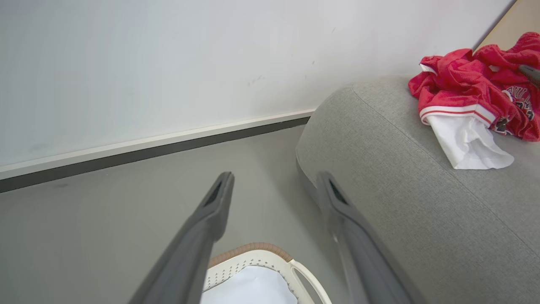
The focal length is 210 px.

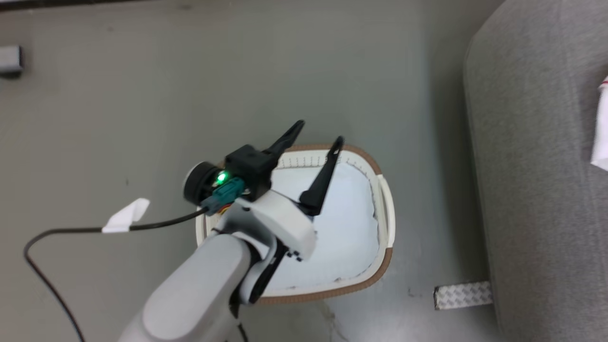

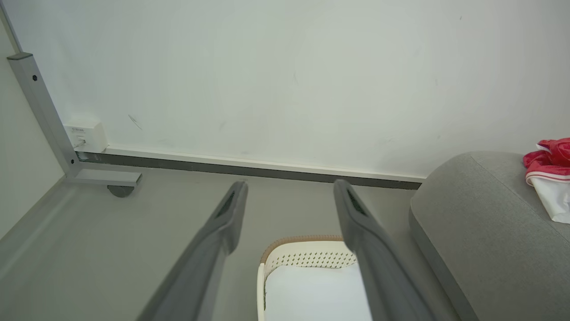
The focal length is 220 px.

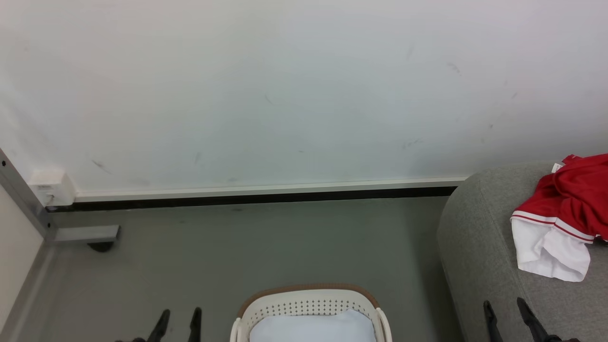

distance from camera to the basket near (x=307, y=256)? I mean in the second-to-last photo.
Approximately 502 mm.
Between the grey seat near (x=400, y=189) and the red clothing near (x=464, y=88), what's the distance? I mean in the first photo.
roughly 196 mm
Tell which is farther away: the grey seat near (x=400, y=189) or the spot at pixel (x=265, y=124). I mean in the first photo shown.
The spot at pixel (x=265, y=124) is deeper.
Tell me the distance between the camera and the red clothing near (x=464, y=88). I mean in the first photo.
It's about 324 mm away.
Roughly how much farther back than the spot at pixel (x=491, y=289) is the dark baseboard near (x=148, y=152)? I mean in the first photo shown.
289 mm.
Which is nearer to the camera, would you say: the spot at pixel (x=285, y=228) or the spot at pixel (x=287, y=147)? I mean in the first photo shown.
The spot at pixel (x=285, y=228) is nearer the lens.
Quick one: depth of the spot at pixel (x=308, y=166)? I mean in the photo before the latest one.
The depth is 819 mm.
